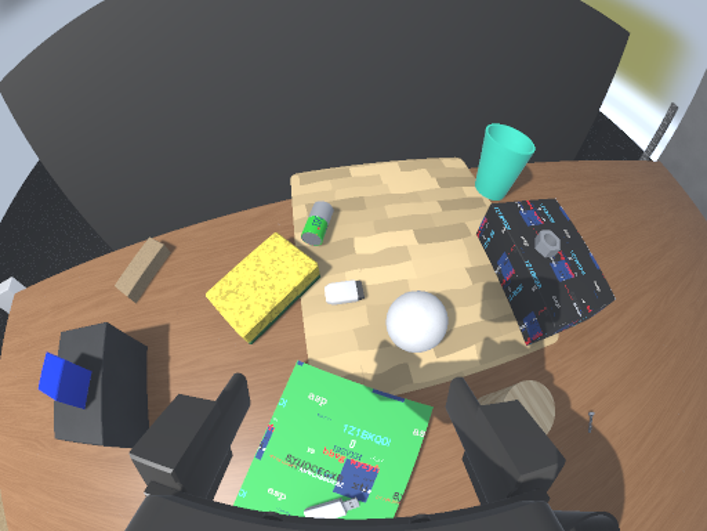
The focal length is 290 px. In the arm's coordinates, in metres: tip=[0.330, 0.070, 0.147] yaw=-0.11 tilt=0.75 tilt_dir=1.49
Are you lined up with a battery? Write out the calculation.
Battery: at (316, 223)
Where the gripper would land, going straight down: (352, 412)
Gap right in the image ~ -0.042 m
Gap up in the image ~ 0.199 m
Image right, in the arm's axes = (cos(yaw), sin(yaw)) = (cos(-0.11), sin(-0.11)) = (0.994, -0.110)
Image up, in the arm's axes = (-sin(yaw), cos(yaw)) = (0.110, 0.994)
Move = gap right * image right + gap up * image up = -0.042 * (0.994, -0.110) + 0.199 * (0.110, 0.994) = (-0.020, 0.202) m
New position = tip + move = (0.330, 0.070) + (-0.020, 0.202) = (0.310, 0.272) m
Length of the move = sqrt((-0.020)**2 + 0.202**2) = 0.203 m
Lined up (within 0.02 m)? 0.203 >= 0.02, so no
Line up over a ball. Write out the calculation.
Ball: at (417, 321)
Where the gripper would land, going straight down: (352, 412)
Gap right in the image ~ 0.053 m
Gap up in the image ~ 0.070 m
Image right, in the arm's axes = (cos(yaw), sin(yaw)) = (cos(-0.11), sin(-0.11)) = (0.994, -0.110)
Image up, in the arm's axes = (-sin(yaw), cos(yaw)) = (0.110, 0.994)
Move = gap right * image right + gap up * image up = 0.053 * (0.994, -0.110) + 0.070 * (0.110, 0.994) = (0.060, 0.064) m
New position = tip + move = (0.330, 0.070) + (0.060, 0.064) = (0.390, 0.134) m
Length of the move = sqrt(0.060**2 + 0.064**2) = 0.088 m
Lined up before moving (within 0.02 m)? 0.088 >= 0.02, so no
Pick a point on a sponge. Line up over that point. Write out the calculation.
Sponge: at (264, 286)
Where the gripper would land, going straight down: (352, 412)
Gap right in the image ~ -0.088 m
Gap up in the image ~ 0.115 m
Image right, in the arm's axes = (cos(yaw), sin(yaw)) = (cos(-0.11), sin(-0.11)) = (0.994, -0.110)
Image up, in the arm's axes = (-sin(yaw), cos(yaw)) = (0.110, 0.994)
Move = gap right * image right + gap up * image up = -0.088 * (0.994, -0.110) + 0.115 * (0.110, 0.994) = (-0.075, 0.124) m
New position = tip + move = (0.330, 0.070) + (-0.075, 0.124) = (0.255, 0.194) m
Length of the move = sqrt((-0.075)**2 + 0.124**2) = 0.145 m
Lined up before moving (within 0.02 m)? 0.145 >= 0.02, so no
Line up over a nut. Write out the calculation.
Nut: at (543, 246)
Where the gripper would land, going straight down: (352, 412)
Gap right in the image ~ 0.196 m
Gap up in the image ~ 0.139 m
Image right, in the arm's axes = (cos(yaw), sin(yaw)) = (cos(-0.11), sin(-0.11)) = (0.994, -0.110)
Image up, in the arm's axes = (-sin(yaw), cos(yaw)) = (0.110, 0.994)
Move = gap right * image right + gap up * image up = 0.196 * (0.994, -0.110) + 0.139 * (0.110, 0.994) = (0.210, 0.117) m
New position = tip + move = (0.330, 0.070) + (0.210, 0.117) = (0.540, 0.187) m
Length of the move = sqrt(0.210**2 + 0.117**2) = 0.240 m
Lined up before moving (within 0.02 m)? 0.240 >= 0.02, so no
